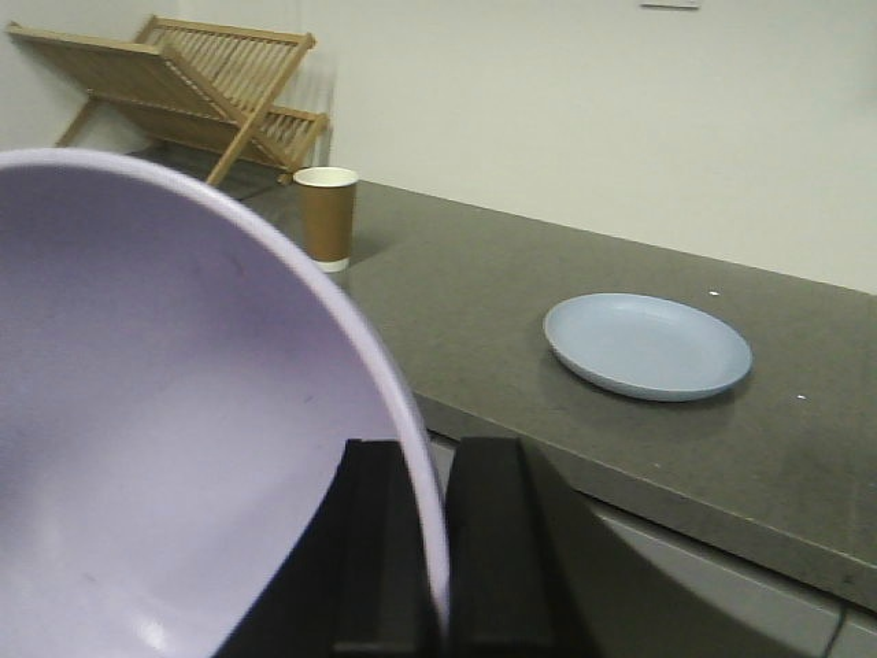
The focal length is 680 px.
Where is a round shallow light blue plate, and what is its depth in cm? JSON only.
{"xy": [647, 348], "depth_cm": 78.4}
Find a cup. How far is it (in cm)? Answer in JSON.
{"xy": [326, 188], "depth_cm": 88.9}
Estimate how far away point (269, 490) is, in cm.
15.9
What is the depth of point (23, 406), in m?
0.155
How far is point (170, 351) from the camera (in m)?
0.156
